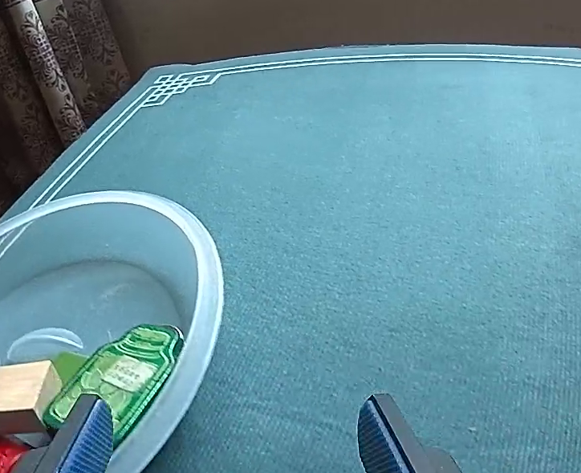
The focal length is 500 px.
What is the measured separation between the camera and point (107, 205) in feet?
0.919

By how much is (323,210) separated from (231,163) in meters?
0.096

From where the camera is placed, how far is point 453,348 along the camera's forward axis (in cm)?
19.6

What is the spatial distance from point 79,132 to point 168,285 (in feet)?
2.049

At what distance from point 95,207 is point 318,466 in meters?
0.201

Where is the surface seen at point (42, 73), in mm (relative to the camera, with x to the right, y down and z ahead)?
(-392, -271, 693)

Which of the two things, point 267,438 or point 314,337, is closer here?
point 267,438

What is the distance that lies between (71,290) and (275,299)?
131 mm

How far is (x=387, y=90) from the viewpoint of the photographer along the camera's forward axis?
38.5 centimetres

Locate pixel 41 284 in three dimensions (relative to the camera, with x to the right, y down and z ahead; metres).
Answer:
(-0.159, 0.029, 0.286)

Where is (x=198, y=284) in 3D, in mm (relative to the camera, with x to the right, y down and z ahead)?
(-39, 20, 205)

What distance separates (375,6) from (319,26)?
3.56 inches

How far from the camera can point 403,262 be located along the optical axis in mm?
240

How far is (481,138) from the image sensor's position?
30.7cm

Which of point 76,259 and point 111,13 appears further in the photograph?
point 111,13

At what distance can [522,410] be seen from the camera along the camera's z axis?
0.167 meters

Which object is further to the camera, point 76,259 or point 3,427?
point 76,259

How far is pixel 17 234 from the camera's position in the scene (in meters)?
0.289

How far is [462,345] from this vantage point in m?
0.196

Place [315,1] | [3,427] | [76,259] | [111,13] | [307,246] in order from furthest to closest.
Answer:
[111,13]
[315,1]
[76,259]
[307,246]
[3,427]

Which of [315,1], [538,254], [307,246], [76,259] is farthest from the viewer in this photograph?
[315,1]

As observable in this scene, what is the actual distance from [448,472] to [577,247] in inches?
7.25

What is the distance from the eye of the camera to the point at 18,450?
0.534ft
